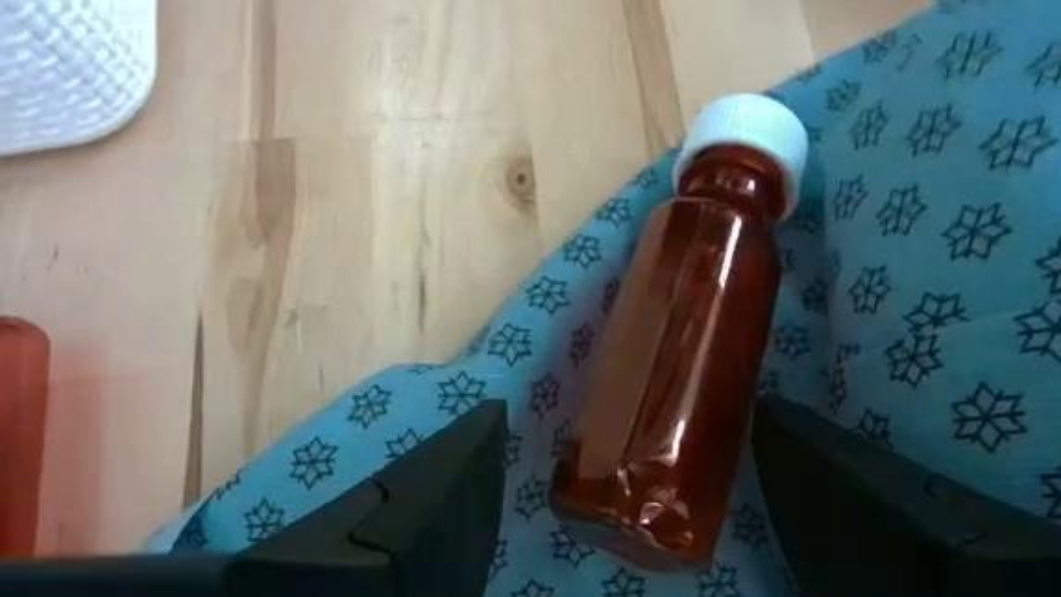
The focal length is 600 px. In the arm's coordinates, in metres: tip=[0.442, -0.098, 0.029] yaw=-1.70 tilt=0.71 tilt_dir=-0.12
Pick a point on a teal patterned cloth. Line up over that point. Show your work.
Teal patterned cloth: pixel (980, 278)
Spot straight below the gripper: (647, 432)
Gap right in the image ≈ 0.052 m
Gap up in the image ≈ 0.021 m
Image right, in the arm's axes = (cos(yaw), sin(yaw)) = (cos(-1.70), sin(-1.70)) = (-0.129, -0.992)
Image up, in the arm's axes = (-sin(yaw), cos(yaw)) = (0.992, -0.129)
Move = gap right * image right + gap up * image up = 0.052 * (-0.129, -0.992) + 0.021 * (0.992, -0.129) = (0.014, -0.054) m
Goal = tip + move = (0.442, -0.098) + (0.014, -0.054) = (0.456, -0.152) m
Distance to move = sqrt(0.014^2 + (-0.054)^2) = 0.056 m
Lined up before moving (within 0.02 m)? 0.056 >= 0.02, so no
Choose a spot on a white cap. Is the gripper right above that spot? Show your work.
White cap: pixel (747, 128)
Spot straight below the gripper: (647, 432)
Gap right in the image ≈ 0.024 m
Gap up in the image ≈ 0.068 m
Image right, in the arm's axes = (cos(yaw), sin(yaw)) = (cos(-1.70), sin(-1.70)) = (-0.129, -0.992)
Image up, in the arm's axes = (-sin(yaw), cos(yaw)) = (0.992, -0.129)
Move = gap right * image right + gap up * image up = 0.024 * (-0.129, -0.992) + 0.068 * (0.992, -0.129) = (0.064, -0.033) m
Goal = tip + move = (0.442, -0.098) + (0.064, -0.033) = (0.506, -0.131) m
Distance to move = sqrt(0.064^2 + (-0.033)^2) = 0.072 m
Lined up (within 0.02 m)? 0.072 >= 0.02, so no
